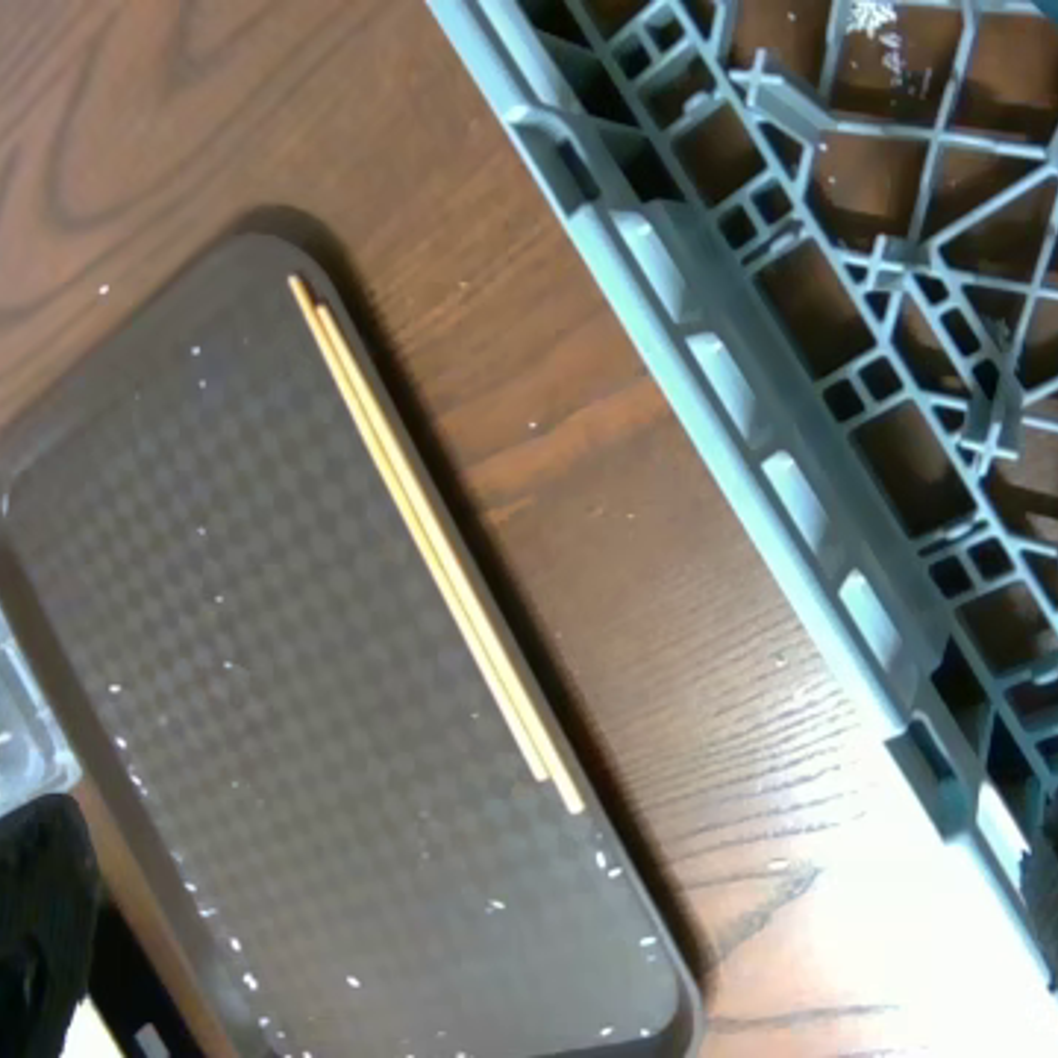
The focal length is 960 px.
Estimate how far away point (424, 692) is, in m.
0.431
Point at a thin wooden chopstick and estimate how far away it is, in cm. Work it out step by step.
Pixel: (506, 686)
Opposite edges: (302, 281), (571, 813)
Apparent size = √((571 - 302)² + (813 - 281)²) = 596 px
Real size ≈ 25.5 cm
Distance = focal length × real size / apparent size = 960 × 25.5 / 596 = 41.1 cm
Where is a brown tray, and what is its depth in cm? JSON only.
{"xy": [415, 915], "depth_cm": 46.6}
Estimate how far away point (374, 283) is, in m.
0.396
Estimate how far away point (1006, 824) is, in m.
0.257
